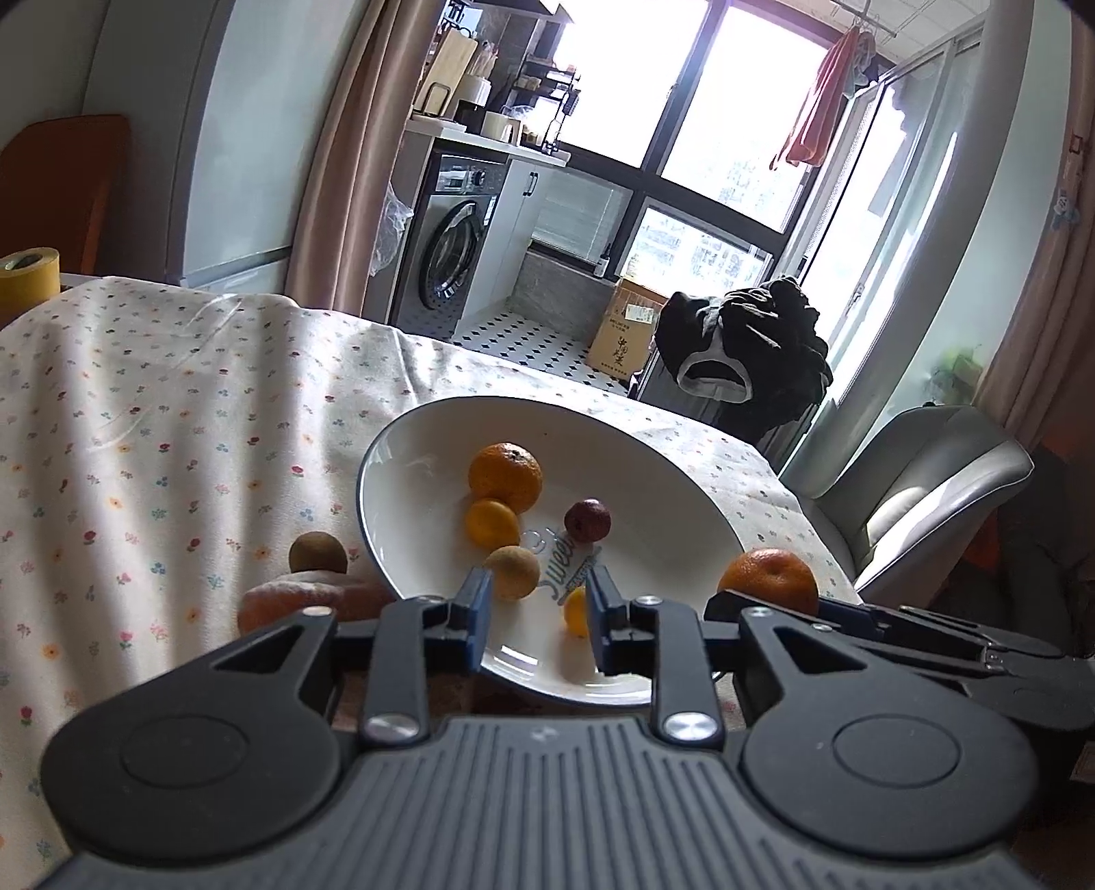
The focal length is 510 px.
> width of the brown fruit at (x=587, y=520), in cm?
2.5 centimeters
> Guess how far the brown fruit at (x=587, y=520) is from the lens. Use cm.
27.1 centimeters
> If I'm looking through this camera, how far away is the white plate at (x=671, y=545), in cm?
29.0 centimeters
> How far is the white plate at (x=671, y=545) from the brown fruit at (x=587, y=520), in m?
0.058 meters
